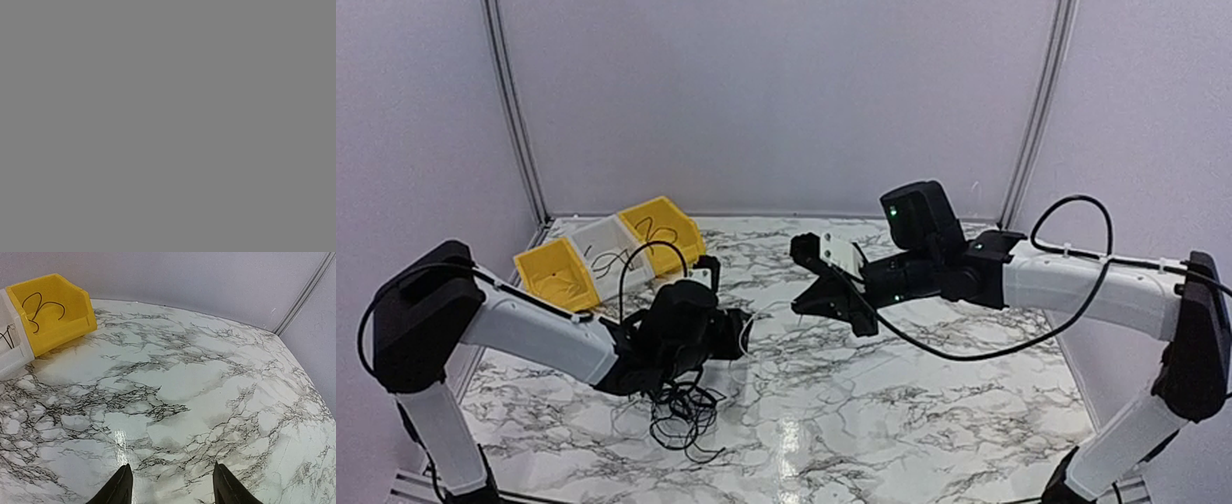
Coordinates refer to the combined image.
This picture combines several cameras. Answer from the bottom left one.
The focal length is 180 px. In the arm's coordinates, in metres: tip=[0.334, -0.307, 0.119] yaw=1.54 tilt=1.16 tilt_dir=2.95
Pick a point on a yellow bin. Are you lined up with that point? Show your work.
Yellow bin: pixel (50, 310)
Spot straight below the gripper: (140, 489)
Gap right in the picture ≈ -0.241 m
Gap up in the picture ≈ 0.299 m
Picture right, in the arm's axes = (cos(yaw), sin(yaw)) = (cos(1.54), sin(1.54)) = (0.031, 1.000)
Picture up, in the arm's axes = (-sin(yaw), cos(yaw)) = (-1.000, 0.031)
Move = gap right · picture right + gap up · picture up = -0.241 · (0.031, 1.000) + 0.299 · (-1.000, 0.031) = (-0.306, -0.232) m
New position = tip + move = (0.334, -0.307) + (-0.306, -0.232) = (0.028, -0.539) m
Length of the move = √((-0.306)² + (-0.232)²) = 0.384 m
Lined up (within 0.02 m)? 0.384 ≥ 0.02, so no
